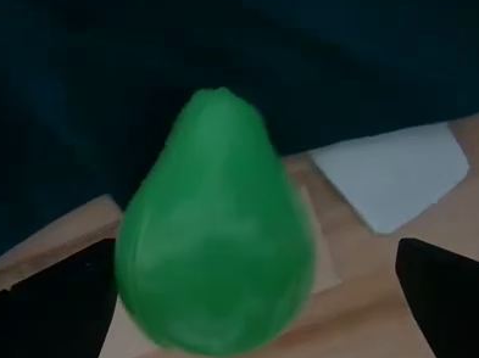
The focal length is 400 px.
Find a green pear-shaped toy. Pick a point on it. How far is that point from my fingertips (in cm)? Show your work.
Where the fingertips would meet: pixel (262, 261), depth ≈ 11.0 cm
Green pear-shaped toy: pixel (213, 256), depth ≈ 8.6 cm
Ahead = object depth − fingertip depth = 8.6 − 11.0 = -2.4 cm
Right of the fingertips ≈ -1.3 cm
Down from the fingertips ≈ -0.5 cm
Total distance = √(ahead² + right² + down²) = √((-2.4)² + (-1.3)² + (-0.5)²) = 2.8 cm
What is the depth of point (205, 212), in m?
0.085
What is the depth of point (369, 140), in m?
0.116
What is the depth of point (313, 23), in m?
0.098
